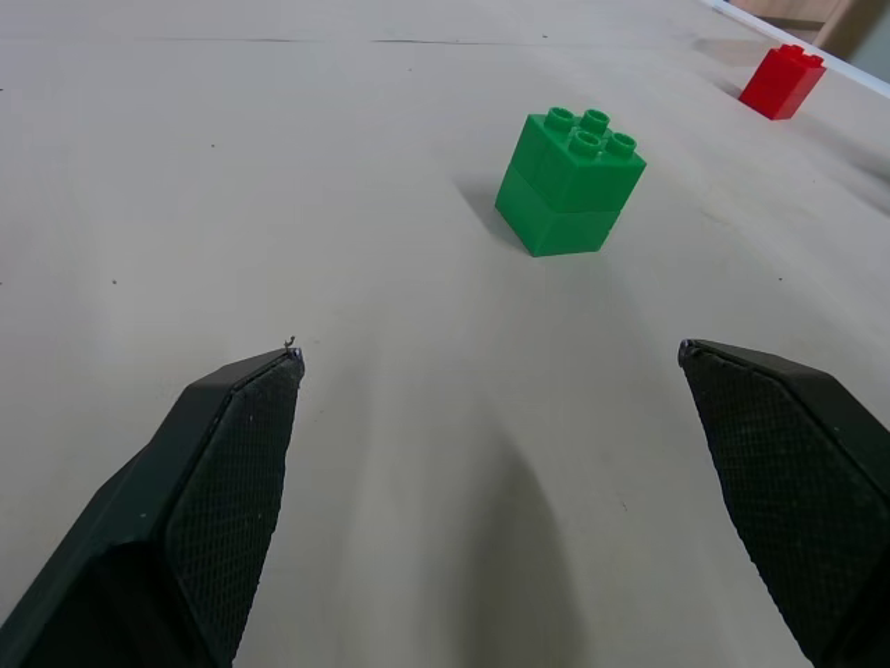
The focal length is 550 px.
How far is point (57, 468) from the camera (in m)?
0.11
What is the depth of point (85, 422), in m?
0.11
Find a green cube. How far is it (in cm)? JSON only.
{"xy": [570, 183], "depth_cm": 17.3}
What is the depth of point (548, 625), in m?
0.10
